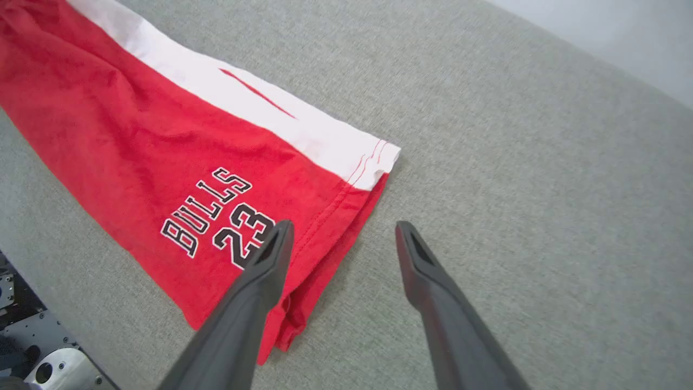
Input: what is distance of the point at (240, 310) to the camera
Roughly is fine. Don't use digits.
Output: Seven centimetres
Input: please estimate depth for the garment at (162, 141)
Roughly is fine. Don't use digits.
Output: Nineteen centimetres
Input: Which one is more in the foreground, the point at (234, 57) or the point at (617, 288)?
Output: The point at (617, 288)
